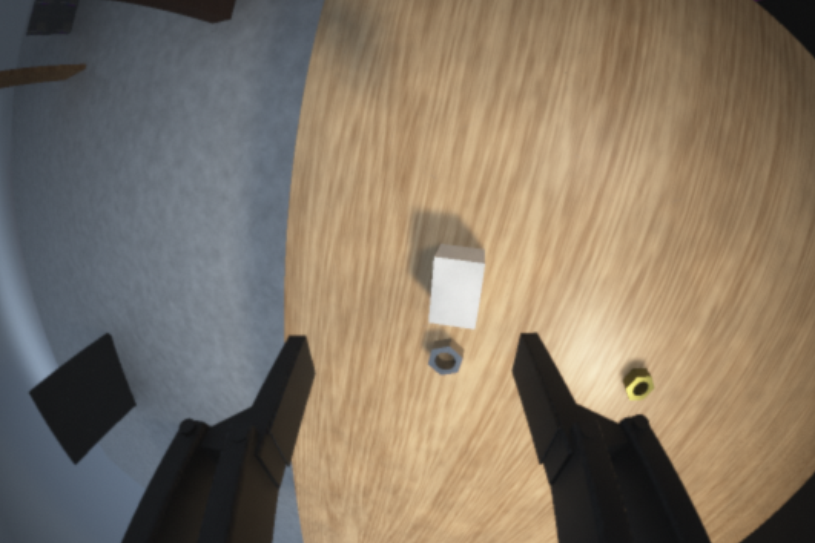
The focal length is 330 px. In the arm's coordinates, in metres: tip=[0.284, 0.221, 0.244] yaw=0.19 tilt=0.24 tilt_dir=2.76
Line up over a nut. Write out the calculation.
Nut: pixel (445, 364)
Spot straight below the gripper: (455, 240)
Error right in the image ≈ -0.003 m
Error up in the image ≈ -0.102 m
Image right, in the arm's axes = (cos(yaw), sin(yaw)) = (cos(0.19), sin(0.19)) = (0.982, 0.189)
Image up, in the arm's axes = (-sin(yaw), cos(yaw)) = (-0.189, 0.982)
Move = error right · image right + error up · image up = -0.003 · (0.982, 0.189) + (-0.102) · (-0.189, 0.982) = (0.016, -0.101) m
Target = tip + move = (0.284, 0.221) + (0.016, -0.101) = (0.300, 0.120) m
Distance to move = √(0.016² + (-0.101)²) = 0.102 m
Lined up already (within 0.02 m)? 0.102 ≥ 0.02, so no
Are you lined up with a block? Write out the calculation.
Block: pixel (456, 286)
Spot straight below the gripper: (455, 240)
Error right in the image ≈ 0.004 m
Error up in the image ≈ -0.021 m
Image right, in the arm's axes = (cos(yaw), sin(yaw)) = (cos(0.19), sin(0.19)) = (0.982, 0.189)
Image up, in the arm's axes = (-sin(yaw), cos(yaw)) = (-0.189, 0.982)
Move = error right · image right + error up · image up = 0.004 · (0.982, 0.189) + (-0.021) · (-0.189, 0.982) = (0.008, -0.020) m
Target = tip + move = (0.284, 0.221) + (0.008, -0.020) = (0.292, 0.201) m
Distance to move = √(0.008² + (-0.020)²) = 0.022 m
Lined up (within 0.02 m)? 0.022 ≥ 0.02, so no
